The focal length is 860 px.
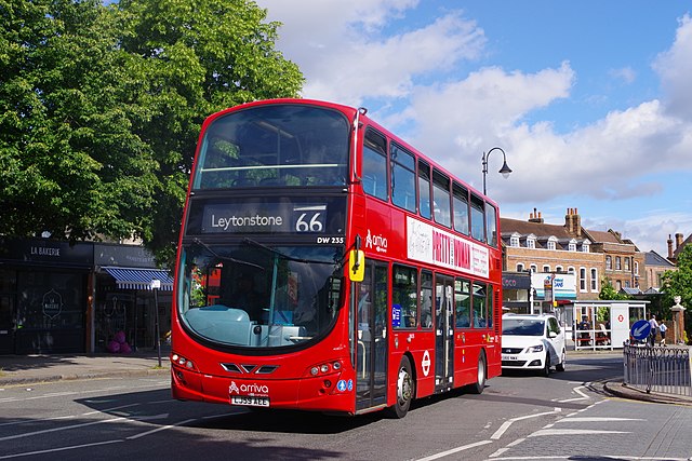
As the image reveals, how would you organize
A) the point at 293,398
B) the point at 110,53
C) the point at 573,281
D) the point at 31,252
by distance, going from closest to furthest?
the point at 293,398 → the point at 110,53 → the point at 31,252 → the point at 573,281

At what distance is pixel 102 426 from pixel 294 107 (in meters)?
5.20

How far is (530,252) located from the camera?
3036 inches

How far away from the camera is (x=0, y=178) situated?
1948cm

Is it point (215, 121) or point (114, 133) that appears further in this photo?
point (114, 133)

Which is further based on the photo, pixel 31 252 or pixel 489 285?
pixel 31 252

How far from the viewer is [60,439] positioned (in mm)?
10523

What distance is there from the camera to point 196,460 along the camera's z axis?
9.15 metres

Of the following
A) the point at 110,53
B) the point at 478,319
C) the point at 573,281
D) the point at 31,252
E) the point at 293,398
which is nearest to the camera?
the point at 293,398

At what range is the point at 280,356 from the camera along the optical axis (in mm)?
11141

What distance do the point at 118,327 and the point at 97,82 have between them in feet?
56.2

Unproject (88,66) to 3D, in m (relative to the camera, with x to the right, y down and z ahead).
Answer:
(-6.45, -4.11, 21.50)

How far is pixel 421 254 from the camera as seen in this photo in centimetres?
1468

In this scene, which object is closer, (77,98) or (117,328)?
(77,98)

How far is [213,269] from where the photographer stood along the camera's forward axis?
38.6ft

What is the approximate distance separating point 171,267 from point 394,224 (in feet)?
63.2

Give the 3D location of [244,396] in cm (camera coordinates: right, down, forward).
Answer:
(-132, 217, 1120)

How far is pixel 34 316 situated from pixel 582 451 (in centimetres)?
2605

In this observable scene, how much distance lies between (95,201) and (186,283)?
34.4ft

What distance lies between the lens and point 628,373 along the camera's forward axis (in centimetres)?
2108

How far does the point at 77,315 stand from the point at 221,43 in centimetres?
1262

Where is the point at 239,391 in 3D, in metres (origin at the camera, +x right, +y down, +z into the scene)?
(-1.39, 2.10, 11.21)

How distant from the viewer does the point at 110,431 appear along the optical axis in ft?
37.2
